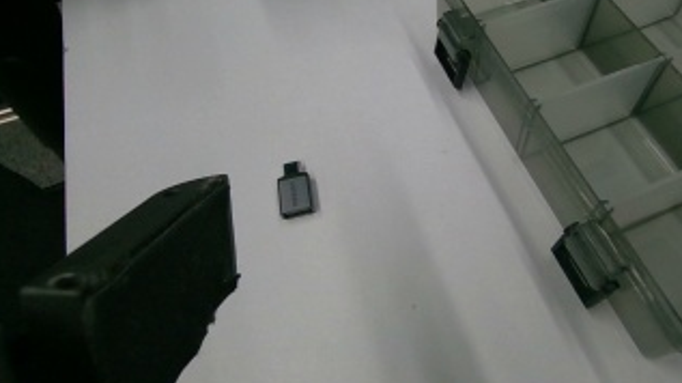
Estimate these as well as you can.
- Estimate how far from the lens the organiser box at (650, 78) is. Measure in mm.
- 201 millimetres
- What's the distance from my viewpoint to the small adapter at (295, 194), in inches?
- 8 inches
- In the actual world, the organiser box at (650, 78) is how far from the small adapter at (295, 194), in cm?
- 16 centimetres
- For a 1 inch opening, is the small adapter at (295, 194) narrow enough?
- yes
